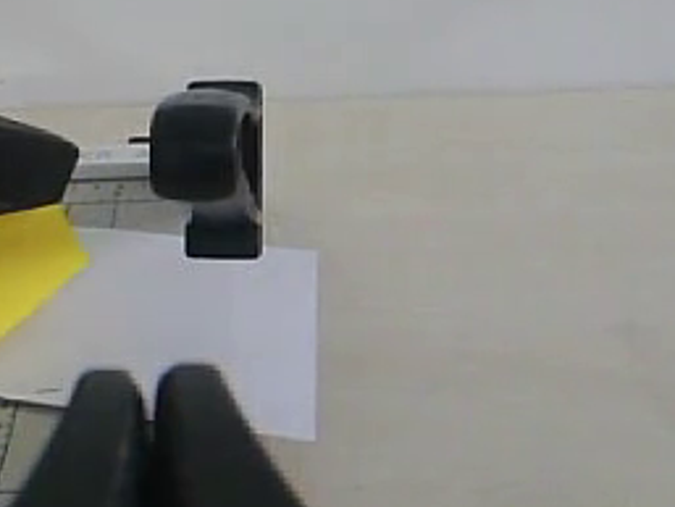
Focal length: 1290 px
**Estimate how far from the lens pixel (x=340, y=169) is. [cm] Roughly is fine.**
About 64 centimeters.

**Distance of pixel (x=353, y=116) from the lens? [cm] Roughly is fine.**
Close to 69 centimeters.

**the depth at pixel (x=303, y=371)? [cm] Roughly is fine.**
Estimated at 47 centimeters.

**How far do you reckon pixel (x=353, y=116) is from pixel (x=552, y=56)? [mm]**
111 millimeters

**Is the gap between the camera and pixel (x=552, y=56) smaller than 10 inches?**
no

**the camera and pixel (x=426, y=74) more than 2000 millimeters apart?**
no

